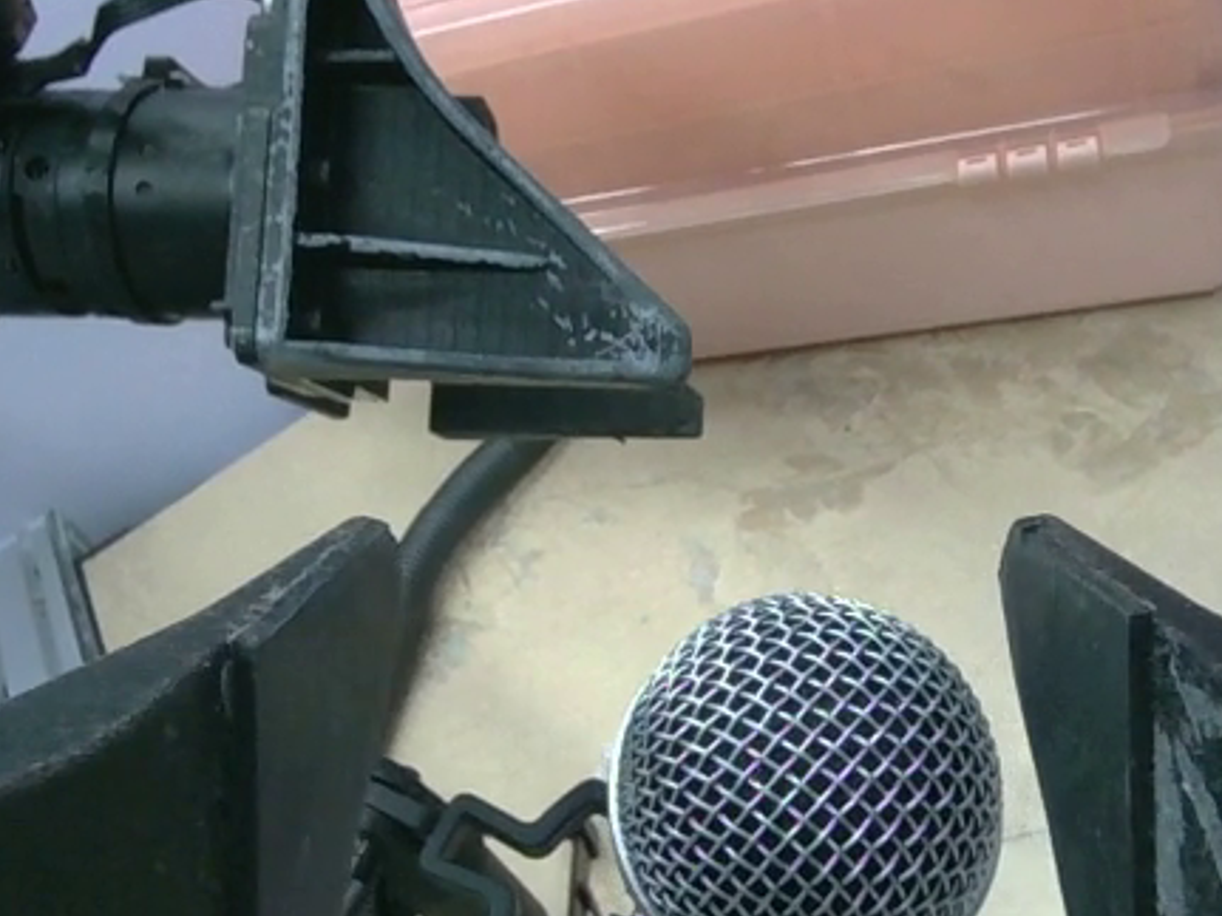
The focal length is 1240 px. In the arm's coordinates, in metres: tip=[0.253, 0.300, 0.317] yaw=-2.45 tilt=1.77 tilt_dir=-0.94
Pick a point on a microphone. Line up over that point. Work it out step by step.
Microphone: pixel (803, 761)
Going straight down, the gripper lands at: (733, 607)
Gap right in the image ≈ 0.006 m
Gap up in the image ≈ -0.022 m
Image right, in the arm's axes = (cos(yaw), sin(yaw)) = (cos(-2.45), sin(-2.45)) = (-0.770, -0.638)
Image up, in the arm's axes = (-sin(yaw), cos(yaw)) = (0.638, -0.770)
Move = gap right * image right + gap up * image up = 0.006 * (-0.770, -0.638) + (-0.022) * (0.638, -0.770) = (-0.019, 0.013) m
Goal = tip + move = (0.253, 0.300) + (-0.019, 0.013) = (0.234, 0.313) m
Distance to move = sqrt((-0.019)^2 + 0.013^2) = 0.023 m
Lined up before the move (within 0.02 m)? 0.023 >= 0.02, so no
